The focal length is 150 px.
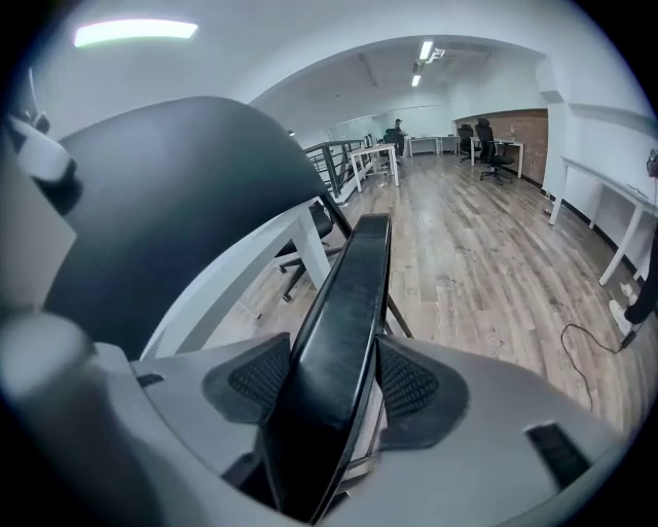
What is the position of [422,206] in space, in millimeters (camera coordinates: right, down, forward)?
(1184, -699, 1785)

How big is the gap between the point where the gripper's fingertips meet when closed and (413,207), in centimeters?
214.4

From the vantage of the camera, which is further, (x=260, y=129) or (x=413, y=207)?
(x=413, y=207)

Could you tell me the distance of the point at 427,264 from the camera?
3.444 ft

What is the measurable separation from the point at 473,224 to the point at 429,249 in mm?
680

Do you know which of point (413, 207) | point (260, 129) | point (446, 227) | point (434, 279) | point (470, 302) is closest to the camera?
point (260, 129)

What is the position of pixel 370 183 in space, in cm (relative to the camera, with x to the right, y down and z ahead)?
(90.8, -172.3, 323.4)

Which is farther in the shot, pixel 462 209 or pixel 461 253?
pixel 462 209

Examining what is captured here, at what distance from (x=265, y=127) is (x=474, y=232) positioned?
1.731 meters

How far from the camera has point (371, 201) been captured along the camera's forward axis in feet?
7.680

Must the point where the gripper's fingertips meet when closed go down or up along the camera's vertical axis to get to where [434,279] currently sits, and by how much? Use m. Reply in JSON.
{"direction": "down", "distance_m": 0.073}

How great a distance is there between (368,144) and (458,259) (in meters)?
2.637

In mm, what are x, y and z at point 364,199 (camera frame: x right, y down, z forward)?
(581, -1039, 2506)

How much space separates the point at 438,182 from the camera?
2.344 metres

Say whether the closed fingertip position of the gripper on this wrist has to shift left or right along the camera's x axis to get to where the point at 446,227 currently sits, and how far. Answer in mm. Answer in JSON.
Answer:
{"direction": "right", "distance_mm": 1145}

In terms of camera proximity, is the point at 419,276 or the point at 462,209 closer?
the point at 419,276

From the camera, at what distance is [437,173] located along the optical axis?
9.278 feet

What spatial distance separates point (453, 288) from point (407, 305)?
33.0 centimetres

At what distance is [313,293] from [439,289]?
0.874 m

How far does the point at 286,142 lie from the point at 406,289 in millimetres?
1000

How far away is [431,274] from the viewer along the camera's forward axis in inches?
38.20

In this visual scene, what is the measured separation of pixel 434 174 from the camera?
9.180 feet

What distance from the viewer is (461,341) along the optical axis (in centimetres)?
59.1

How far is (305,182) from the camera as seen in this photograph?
26.7 cm

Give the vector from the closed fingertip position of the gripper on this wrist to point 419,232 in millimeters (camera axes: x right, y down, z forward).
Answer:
(875, -329, 1270)

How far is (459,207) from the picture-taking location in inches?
60.40

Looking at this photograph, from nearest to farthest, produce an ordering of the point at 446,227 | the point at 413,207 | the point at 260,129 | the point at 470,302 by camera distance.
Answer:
the point at 260,129 → the point at 470,302 → the point at 446,227 → the point at 413,207
